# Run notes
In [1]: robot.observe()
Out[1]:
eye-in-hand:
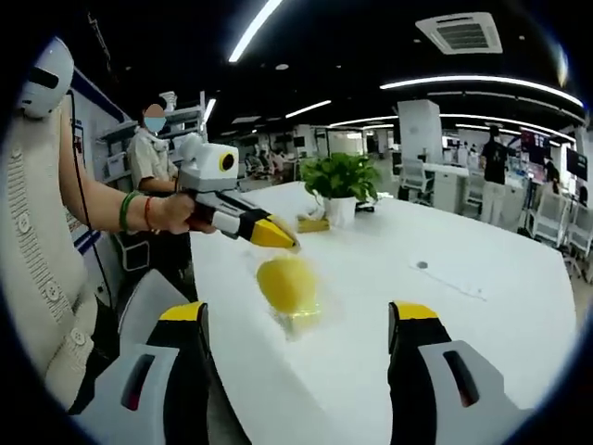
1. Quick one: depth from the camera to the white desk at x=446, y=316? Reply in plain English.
Roughly 30.6 centimeters.
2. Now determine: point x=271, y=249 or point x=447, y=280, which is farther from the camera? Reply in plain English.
Point x=271, y=249 is the farther one.
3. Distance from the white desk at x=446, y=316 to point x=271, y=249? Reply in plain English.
Roughly 61.4 centimeters.
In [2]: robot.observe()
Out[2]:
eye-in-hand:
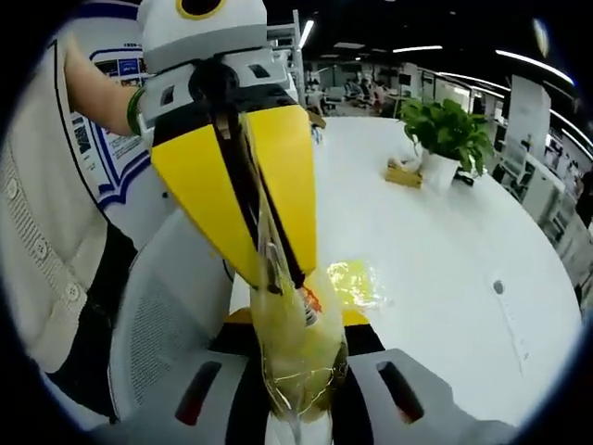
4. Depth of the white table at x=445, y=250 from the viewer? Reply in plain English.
Estimated at 37.1 centimeters.
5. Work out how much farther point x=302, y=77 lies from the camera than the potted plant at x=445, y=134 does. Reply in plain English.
My estimate is 130.2 centimeters.
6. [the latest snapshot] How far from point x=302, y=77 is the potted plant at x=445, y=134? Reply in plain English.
Around 187.1 centimeters, point to point.
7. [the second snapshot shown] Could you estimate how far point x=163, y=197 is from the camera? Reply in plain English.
Roughly 164.3 centimeters from the viewpoint.
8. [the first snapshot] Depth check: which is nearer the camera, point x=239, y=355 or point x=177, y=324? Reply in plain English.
It's point x=177, y=324.
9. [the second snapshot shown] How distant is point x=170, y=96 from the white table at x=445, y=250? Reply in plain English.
Best guess: 53.4 centimeters.
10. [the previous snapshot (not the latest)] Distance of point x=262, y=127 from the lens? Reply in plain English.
551.6 centimeters.
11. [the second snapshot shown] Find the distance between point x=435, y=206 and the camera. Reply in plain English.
Around 50.0 centimeters.
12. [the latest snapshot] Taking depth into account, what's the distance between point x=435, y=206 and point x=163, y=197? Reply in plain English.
About 213.1 centimeters apart.
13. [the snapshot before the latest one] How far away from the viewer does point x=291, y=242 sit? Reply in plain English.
Point x=291, y=242 sits about 22.0 centimeters away.
